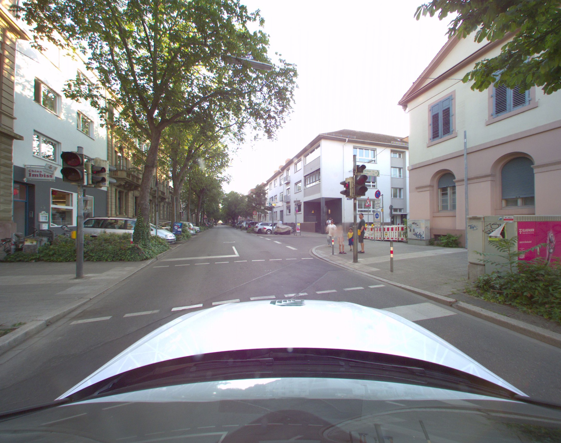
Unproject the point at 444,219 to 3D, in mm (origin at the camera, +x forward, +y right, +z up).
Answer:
(11028, 8383, 46)

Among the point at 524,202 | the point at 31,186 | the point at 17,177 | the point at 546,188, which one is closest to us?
the point at 546,188

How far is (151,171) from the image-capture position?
9328 millimetres

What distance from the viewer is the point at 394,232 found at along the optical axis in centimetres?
1418

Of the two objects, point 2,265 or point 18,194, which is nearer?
point 2,265

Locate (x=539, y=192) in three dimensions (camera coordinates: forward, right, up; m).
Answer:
(7.56, 9.18, 0.98)

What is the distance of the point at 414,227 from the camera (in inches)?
468

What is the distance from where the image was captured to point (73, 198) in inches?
536

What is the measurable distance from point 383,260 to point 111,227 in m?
13.9

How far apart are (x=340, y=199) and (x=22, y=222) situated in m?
24.2

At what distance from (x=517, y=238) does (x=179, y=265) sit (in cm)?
916

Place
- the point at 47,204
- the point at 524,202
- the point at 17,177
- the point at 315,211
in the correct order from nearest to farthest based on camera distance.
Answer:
the point at 524,202 < the point at 17,177 < the point at 47,204 < the point at 315,211

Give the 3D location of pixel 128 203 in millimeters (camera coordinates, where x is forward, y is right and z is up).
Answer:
(21298, -15870, 1727)

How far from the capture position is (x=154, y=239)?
10489mm

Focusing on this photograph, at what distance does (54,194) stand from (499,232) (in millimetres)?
20061

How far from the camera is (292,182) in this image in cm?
3255

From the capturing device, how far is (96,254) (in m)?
7.57

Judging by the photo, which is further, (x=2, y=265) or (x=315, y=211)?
(x=315, y=211)

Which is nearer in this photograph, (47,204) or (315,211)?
(47,204)

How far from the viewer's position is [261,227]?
89.0 feet

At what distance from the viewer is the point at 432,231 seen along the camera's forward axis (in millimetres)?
11314

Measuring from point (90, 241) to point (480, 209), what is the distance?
1607 cm

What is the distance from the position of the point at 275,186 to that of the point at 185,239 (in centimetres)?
2934
